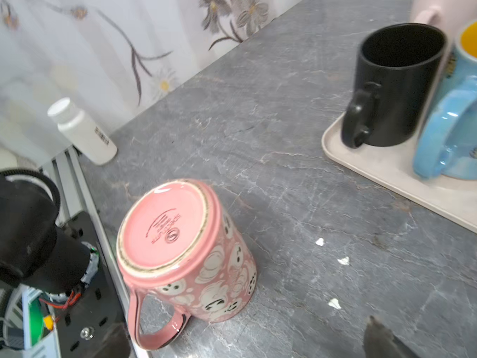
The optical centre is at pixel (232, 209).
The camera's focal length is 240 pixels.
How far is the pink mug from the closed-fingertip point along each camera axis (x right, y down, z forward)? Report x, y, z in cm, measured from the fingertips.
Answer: (-3.7, -2.1, 6.3)
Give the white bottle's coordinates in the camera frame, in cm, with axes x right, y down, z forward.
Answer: (-27.2, -11.6, 40.8)
